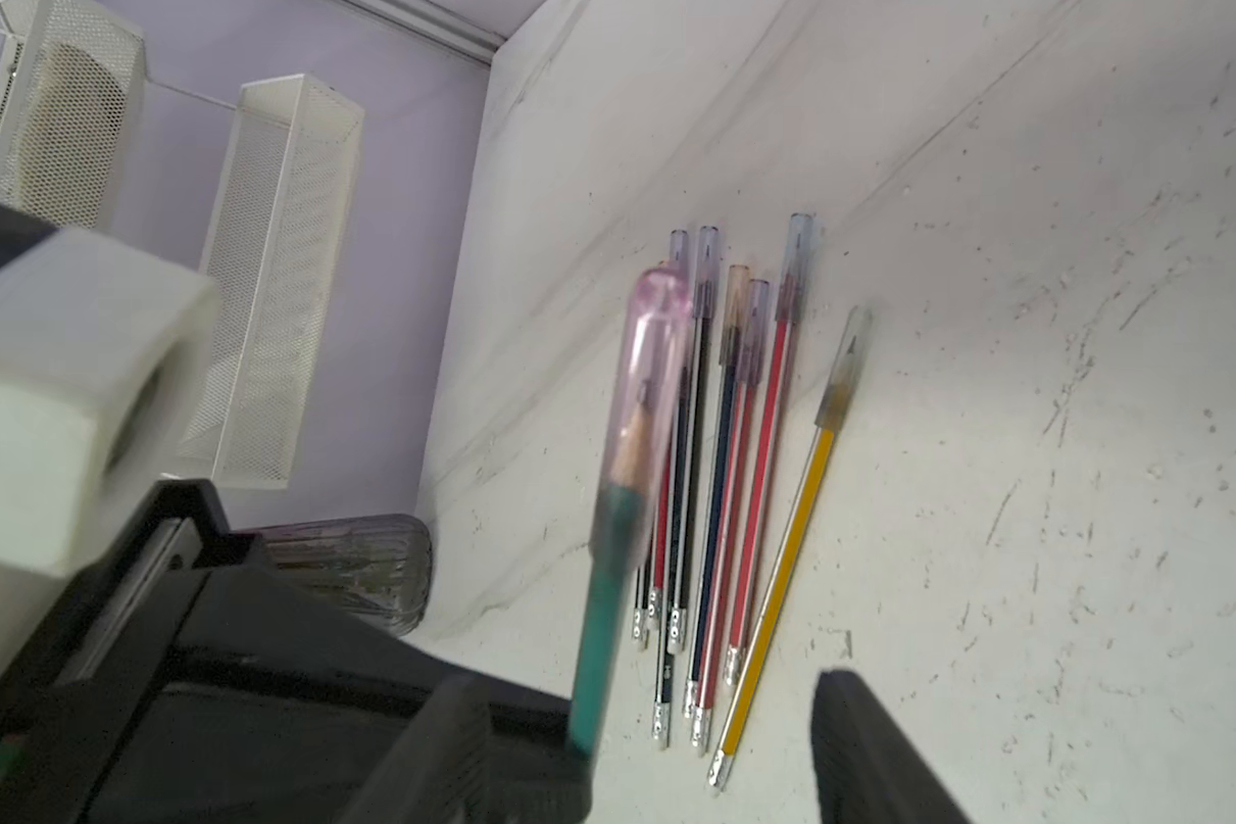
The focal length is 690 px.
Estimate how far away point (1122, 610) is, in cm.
18.5
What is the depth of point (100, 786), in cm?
10.7
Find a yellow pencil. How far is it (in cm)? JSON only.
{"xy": [847, 366], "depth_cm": 27.3}
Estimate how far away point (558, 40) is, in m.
0.62
